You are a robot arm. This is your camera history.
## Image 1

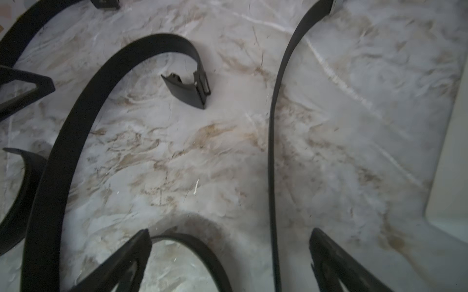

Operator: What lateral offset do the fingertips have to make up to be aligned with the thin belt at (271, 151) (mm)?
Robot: Right 50 mm
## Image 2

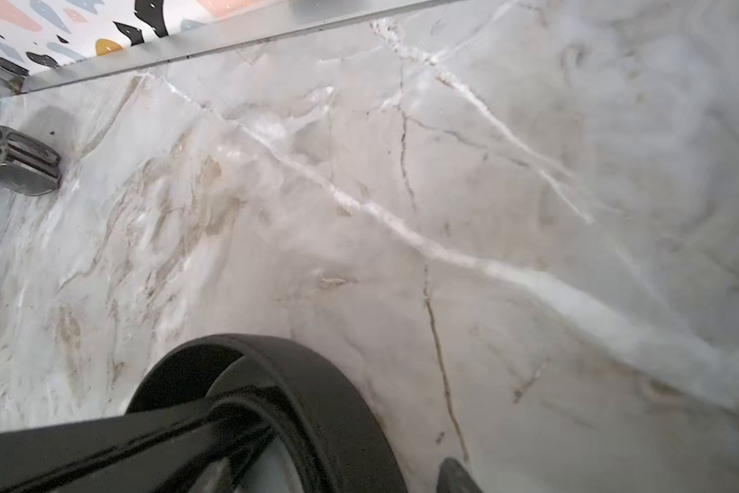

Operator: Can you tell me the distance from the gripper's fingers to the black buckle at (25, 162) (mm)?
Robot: 360 mm
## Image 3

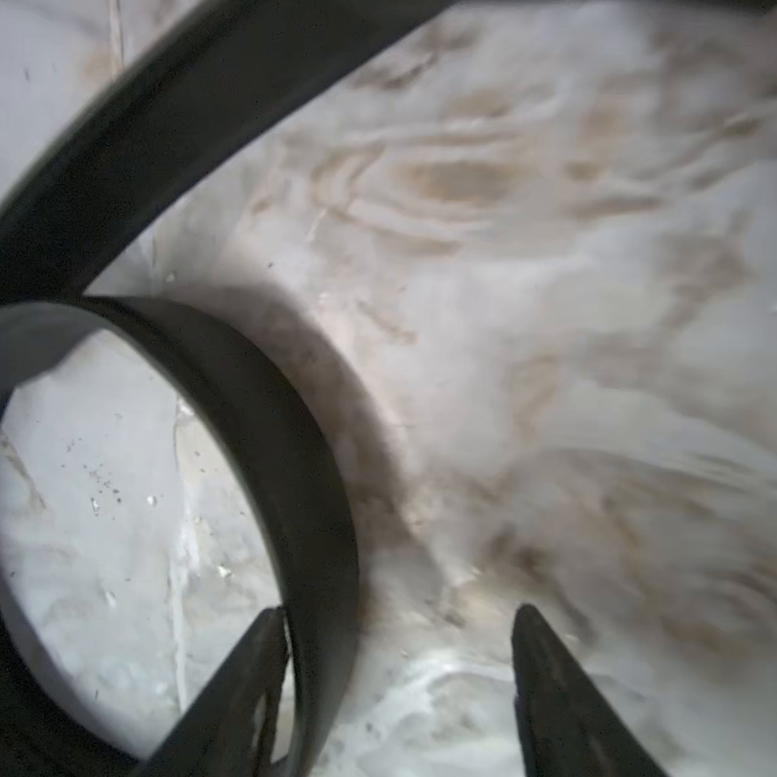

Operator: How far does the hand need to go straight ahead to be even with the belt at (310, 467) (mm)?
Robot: 32 mm
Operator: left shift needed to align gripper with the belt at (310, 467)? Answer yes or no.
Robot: Yes
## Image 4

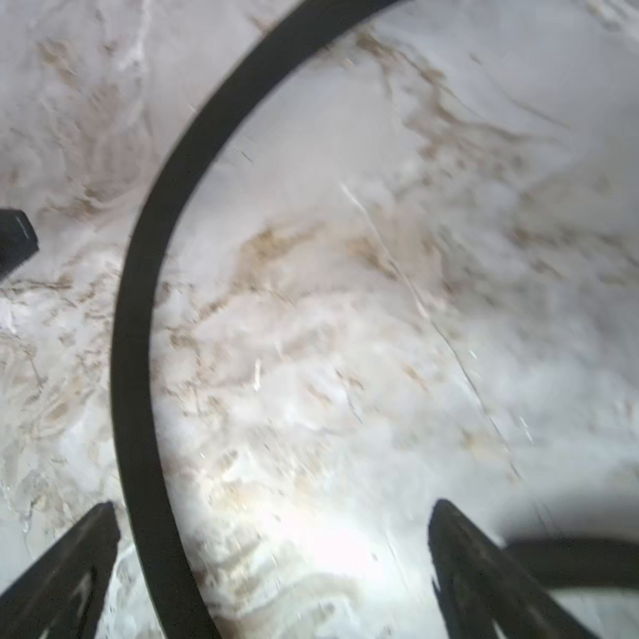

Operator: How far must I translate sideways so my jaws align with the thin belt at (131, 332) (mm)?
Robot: Left 101 mm
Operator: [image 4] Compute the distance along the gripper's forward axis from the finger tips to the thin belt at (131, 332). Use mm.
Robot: 156 mm
